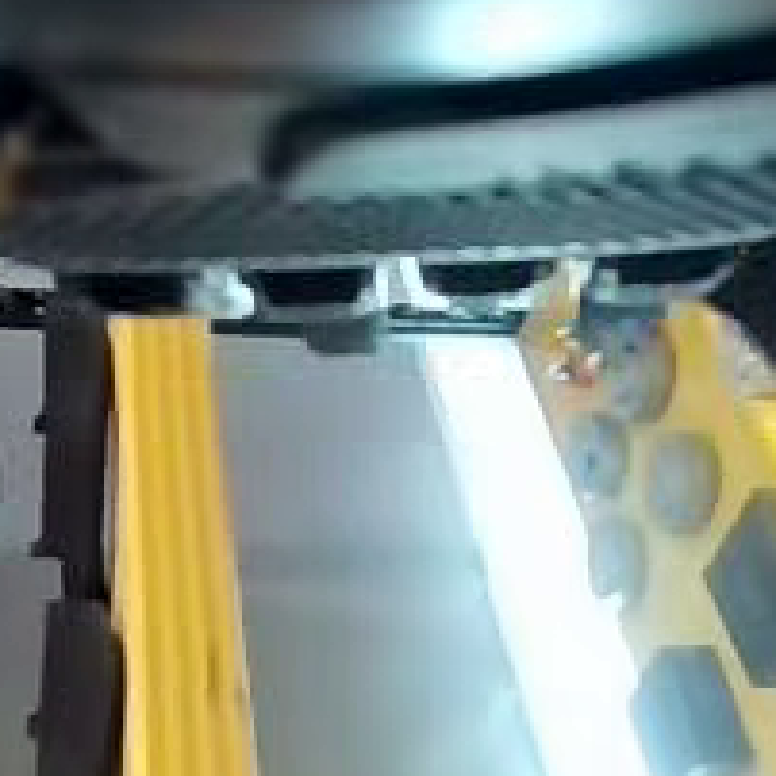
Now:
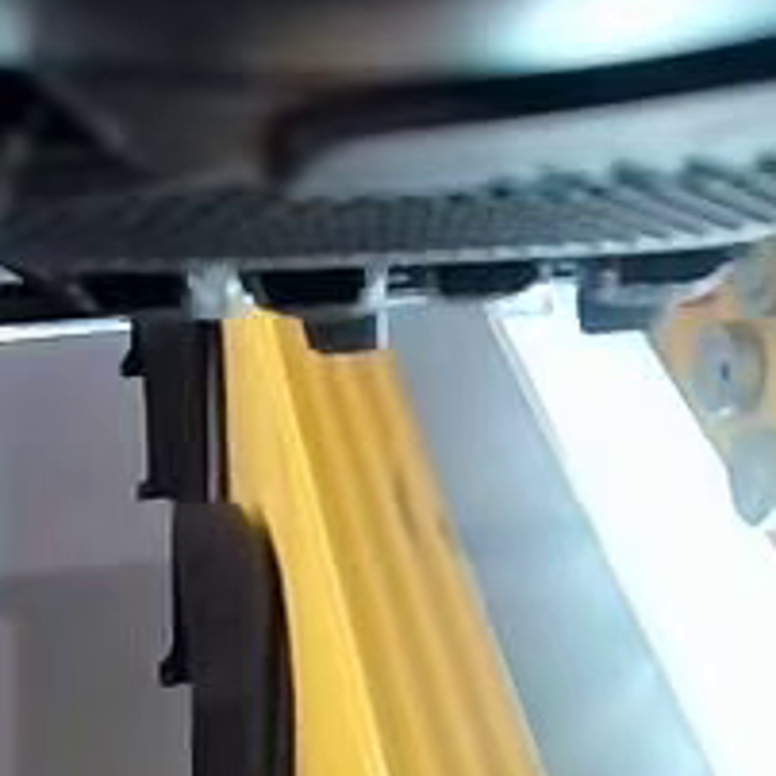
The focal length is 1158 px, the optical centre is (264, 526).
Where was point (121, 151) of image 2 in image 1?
on the gripper
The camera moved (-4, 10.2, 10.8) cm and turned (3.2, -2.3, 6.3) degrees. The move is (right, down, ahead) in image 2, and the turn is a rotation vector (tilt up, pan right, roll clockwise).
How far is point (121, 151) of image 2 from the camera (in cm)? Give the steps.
Same point in image 1: it moves with the camera, so can't triangulate
Depth by eye ~ 6.5 cm
